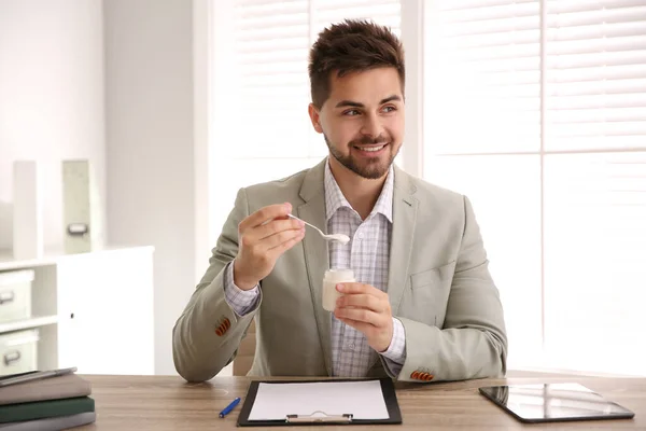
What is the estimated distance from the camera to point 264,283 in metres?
1.84

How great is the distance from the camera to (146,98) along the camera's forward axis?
12.0ft

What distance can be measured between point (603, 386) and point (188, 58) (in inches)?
104

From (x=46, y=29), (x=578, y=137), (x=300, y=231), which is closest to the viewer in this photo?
(x=300, y=231)

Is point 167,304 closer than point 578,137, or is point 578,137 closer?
point 578,137

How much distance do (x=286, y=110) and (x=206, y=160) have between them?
18.1 inches

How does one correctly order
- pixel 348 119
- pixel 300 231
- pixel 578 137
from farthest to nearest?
pixel 578 137 → pixel 348 119 → pixel 300 231

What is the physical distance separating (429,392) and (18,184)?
6.40ft

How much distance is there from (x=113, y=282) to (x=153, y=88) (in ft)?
3.45

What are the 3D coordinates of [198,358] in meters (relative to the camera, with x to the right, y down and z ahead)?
(-0.28, 0.32, 1.63)

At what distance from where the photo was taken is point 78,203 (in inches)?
120

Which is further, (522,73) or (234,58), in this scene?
(234,58)

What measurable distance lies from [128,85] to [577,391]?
9.46 ft

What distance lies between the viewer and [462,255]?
1.89 metres

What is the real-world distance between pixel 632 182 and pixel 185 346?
190 cm

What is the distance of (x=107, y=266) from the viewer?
311 cm

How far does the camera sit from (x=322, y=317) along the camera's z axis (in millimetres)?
1781

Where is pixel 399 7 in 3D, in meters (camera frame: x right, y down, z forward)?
(0.34, -0.91, 3.22)

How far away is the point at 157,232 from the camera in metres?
3.65

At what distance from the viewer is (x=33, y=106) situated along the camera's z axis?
3.33 meters

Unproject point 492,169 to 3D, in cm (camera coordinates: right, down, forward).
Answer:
(70, -19, 304)

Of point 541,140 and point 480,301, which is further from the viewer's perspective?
point 541,140

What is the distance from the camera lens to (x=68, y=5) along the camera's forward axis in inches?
138
